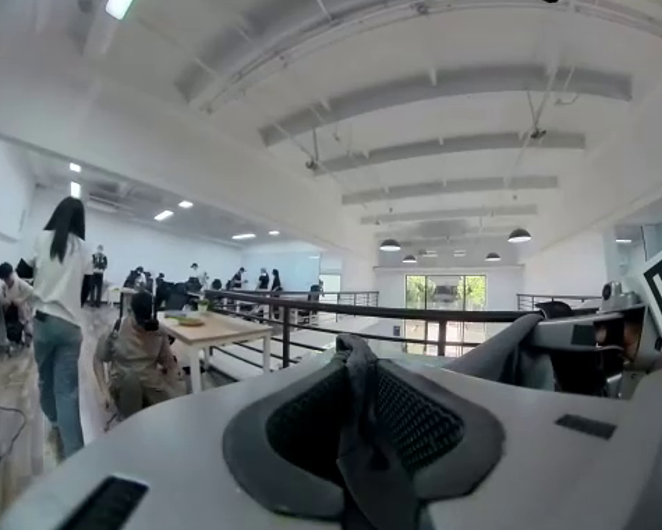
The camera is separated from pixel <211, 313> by 2.32 meters.
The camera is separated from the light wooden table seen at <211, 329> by 1.58 meters.
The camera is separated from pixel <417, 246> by 6.04 meters.
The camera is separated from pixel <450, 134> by 2.87 meters.
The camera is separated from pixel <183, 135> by 2.17 meters.
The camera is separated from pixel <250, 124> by 2.91 meters.
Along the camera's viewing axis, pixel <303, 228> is 4.46 meters out.
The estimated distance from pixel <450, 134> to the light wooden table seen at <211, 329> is 4.26 meters.
